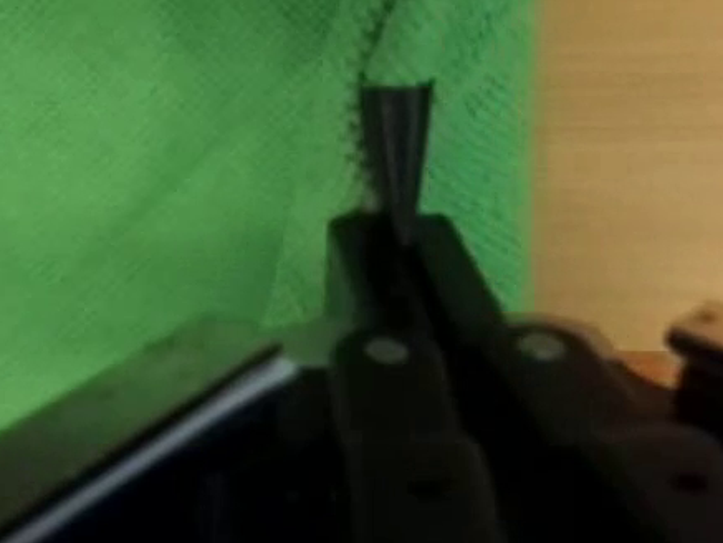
The point at [510, 325] lies at roughly 14 cm from the camera.
For the point at [414, 365] versus the point at [71, 76], the deeper object is the point at [71, 76].
Measured from the camera, the point at [475, 528] is 10 cm away.
